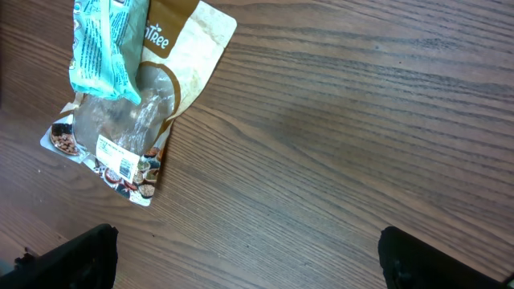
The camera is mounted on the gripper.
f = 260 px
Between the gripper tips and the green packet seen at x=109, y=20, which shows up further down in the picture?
the gripper tips
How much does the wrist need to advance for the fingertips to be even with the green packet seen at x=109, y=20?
19.4cm
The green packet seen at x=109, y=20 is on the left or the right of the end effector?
left
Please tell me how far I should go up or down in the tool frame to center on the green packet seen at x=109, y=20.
up by 7.6cm
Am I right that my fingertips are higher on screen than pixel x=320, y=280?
yes
